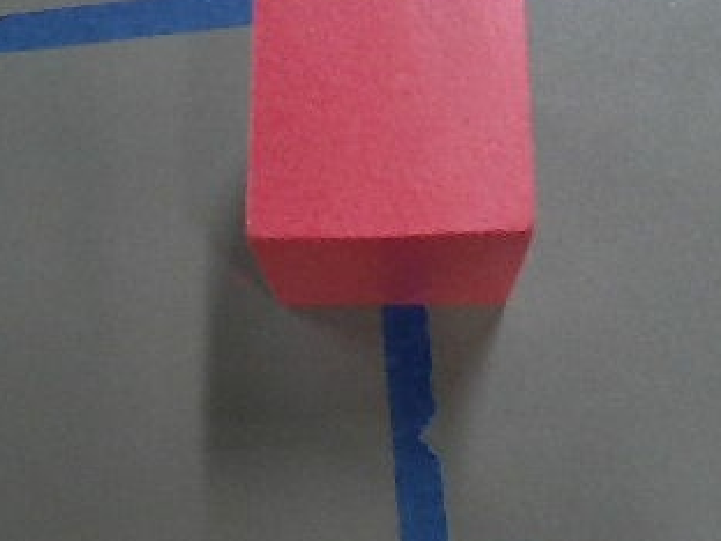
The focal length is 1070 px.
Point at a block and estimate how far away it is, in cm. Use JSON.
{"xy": [391, 195], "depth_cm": 18.7}
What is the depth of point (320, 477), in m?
0.226
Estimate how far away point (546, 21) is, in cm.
24.5
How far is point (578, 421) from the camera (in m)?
0.223
